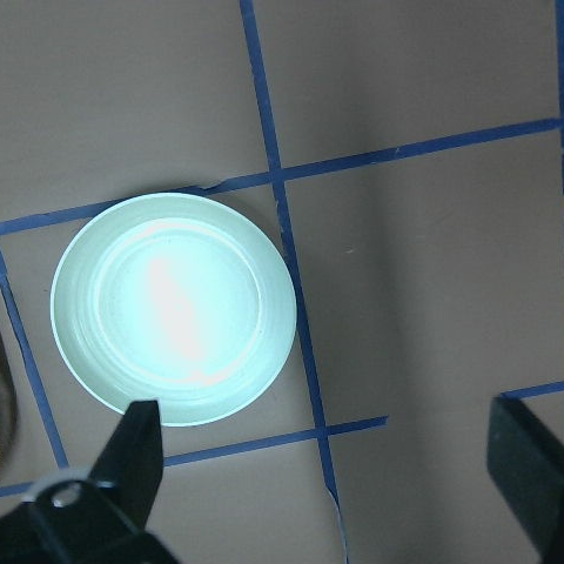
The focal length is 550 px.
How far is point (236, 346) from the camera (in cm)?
47.3
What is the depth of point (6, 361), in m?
0.473
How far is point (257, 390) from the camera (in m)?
0.474
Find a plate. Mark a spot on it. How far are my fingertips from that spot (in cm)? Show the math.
Where the fingertips would meet: at (324, 413), depth ≈ 15.9 cm
Plate: at (174, 300), depth ≈ 46.0 cm
Ahead = object depth - fingertip depth = 46.0 - 15.9 = 30.1 cm
Right of the fingertips ≈ -10.4 cm
Down from the fingertips ≈ -2.2 cm
Total distance = sqrt(ahead^2 + right^2 + down^2) = sqrt(30.1^2 + (-10.4)^2 + (-2.2)^2) = 31.9 cm
